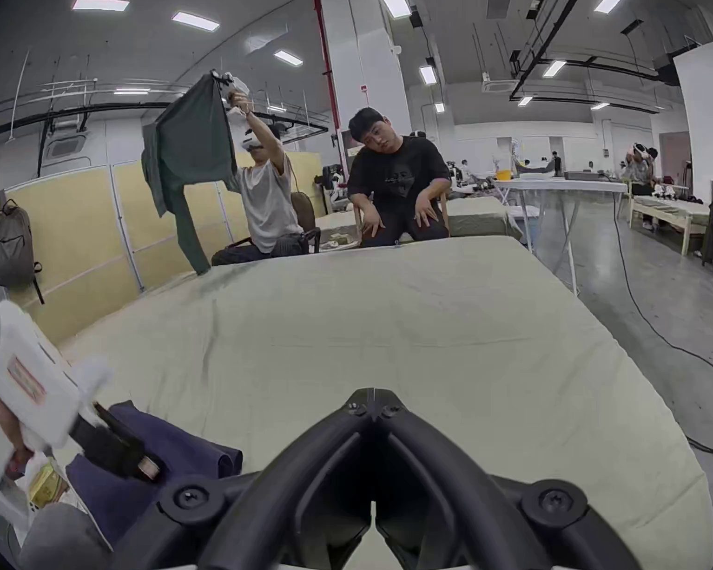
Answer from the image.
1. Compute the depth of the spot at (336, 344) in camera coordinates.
48.4 centimetres
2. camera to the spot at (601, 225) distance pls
255.9 centimetres
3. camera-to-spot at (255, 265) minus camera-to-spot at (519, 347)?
86.6 centimetres
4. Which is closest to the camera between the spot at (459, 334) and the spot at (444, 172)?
The spot at (459, 334)
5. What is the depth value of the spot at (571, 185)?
61.0 centimetres
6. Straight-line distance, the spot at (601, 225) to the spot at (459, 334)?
396.8 centimetres
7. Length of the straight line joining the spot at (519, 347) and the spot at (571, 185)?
64.5 centimetres
